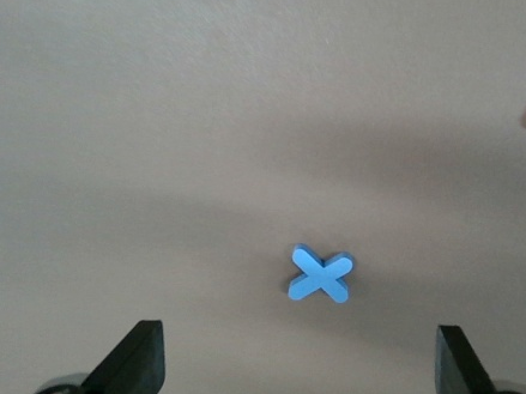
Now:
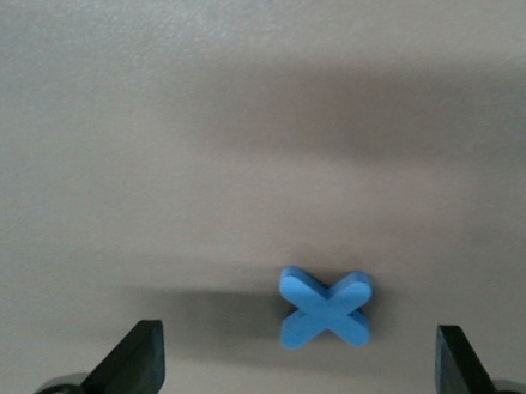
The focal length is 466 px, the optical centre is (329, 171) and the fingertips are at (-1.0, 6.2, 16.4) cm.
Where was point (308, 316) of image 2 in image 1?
[309, 278]
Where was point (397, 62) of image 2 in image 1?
[386, 119]
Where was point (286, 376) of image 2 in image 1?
[288, 320]
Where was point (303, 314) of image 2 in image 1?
[306, 276]
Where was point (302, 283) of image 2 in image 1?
[308, 255]
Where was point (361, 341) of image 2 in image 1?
[342, 299]
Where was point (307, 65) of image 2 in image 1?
[328, 114]
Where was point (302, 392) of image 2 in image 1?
[297, 332]
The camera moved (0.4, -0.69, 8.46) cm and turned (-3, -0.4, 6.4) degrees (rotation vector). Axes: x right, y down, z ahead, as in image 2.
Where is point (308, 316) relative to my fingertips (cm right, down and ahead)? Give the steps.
Same point in image 1: (309, 278)
Lens distortion: small
Without the rotation = (309, 278) rotated by (3, 0.4, -6.4) degrees = (323, 254)
Shift in y = 254 − 316 = -62 px
Pixels from centre = 254 − 171 = 83 px
Depth = (focal length × move down − pixels from centre × move ahead) / shift = (466 × (-0.69) − 83 × 8.46) / (-62) = (-321.54 − 702.18) / (-62) = -1023.72 / (-62) = 16.5 cm
Right of the camera = (x − centre x) × depth / focal length = (308 − 329) × 16.5 / 466 = -0.7 cm
Down from the camera = (y − centre y) × depth / focal length = (316 − 171) × 16.5 / 466 = 5.1 cm
Offset = (right, down, depth) − fingertips = (-0.7, 5.1, 16.5) − (-1.0, 6.2, 16.4) = (0.3, -1.1, 0.1) cm
Between the fingers? maybe
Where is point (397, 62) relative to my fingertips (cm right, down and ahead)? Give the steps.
Same point in image 1: (386, 119)
Lens distortion: small
Without the rotation = (386, 119) rotated by (3, 0.4, -6.4) degrees = (382, 88)
Shift in y = 88 − 62 = 26 px
Pixels from centre = 88 − 171 = -83 px
Depth = (focal length × move down − pixels from centre × move ahead) / shift = (466 × (-0.69) − (-83) × 8.46) / 26 = (-321.54 − (-702.18)) / 26 = 380.64 / 26 = 14.6 cm
Right of the camera = (x − centre x) × depth / focal length = (397 − 329) × 14.6 / 466 = 2.1 cm
Down from the camera = (y − centre y) × depth / focal length = (62 − 171) × 14.6 / 466 = -3.4 cm
Offset = (right, down, depth) − fingertips = (2.1, -3.4, 14.6) − (-1.0, 6.2, 16.4) = (3.1, -9.6, -1.8) cm
Between the fingers? no
